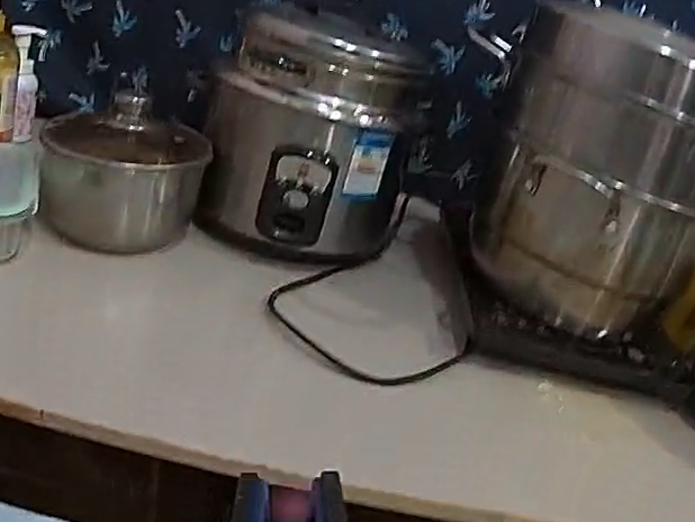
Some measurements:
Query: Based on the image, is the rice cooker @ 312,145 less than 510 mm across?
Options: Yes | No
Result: Yes
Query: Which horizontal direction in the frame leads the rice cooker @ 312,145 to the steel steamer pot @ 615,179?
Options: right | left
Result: right
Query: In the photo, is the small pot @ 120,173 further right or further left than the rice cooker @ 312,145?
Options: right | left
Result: left
